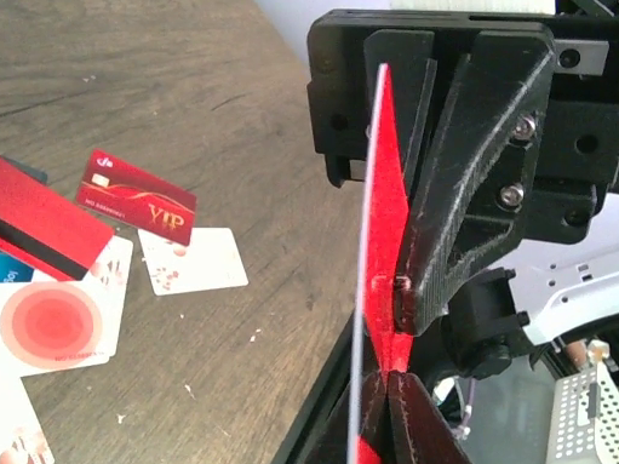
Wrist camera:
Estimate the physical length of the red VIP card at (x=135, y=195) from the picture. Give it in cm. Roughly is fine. Based on the photo, the length of the red VIP card at (x=135, y=195) is estimated at 9 centimeters.
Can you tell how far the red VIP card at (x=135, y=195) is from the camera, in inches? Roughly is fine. The red VIP card at (x=135, y=195) has a depth from the camera of 14 inches.
